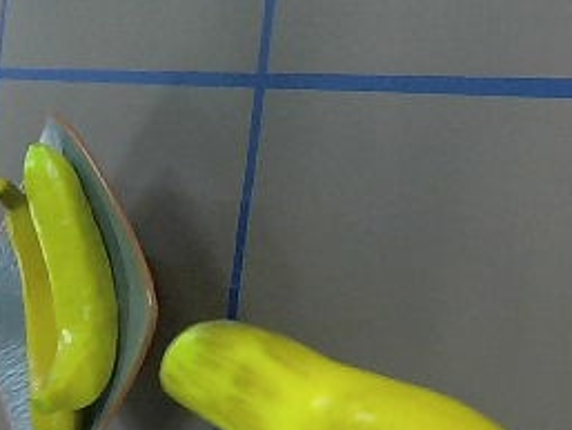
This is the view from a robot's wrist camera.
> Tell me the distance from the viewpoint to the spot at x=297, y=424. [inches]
around 6.6 inches
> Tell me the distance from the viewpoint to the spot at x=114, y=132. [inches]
around 32.8 inches
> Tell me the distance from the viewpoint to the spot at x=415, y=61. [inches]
around 22.9 inches
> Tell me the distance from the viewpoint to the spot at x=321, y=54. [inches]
around 25.4 inches
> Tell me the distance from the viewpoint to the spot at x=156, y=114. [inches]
around 31.1 inches
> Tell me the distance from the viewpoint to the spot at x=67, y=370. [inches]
around 28.1 inches
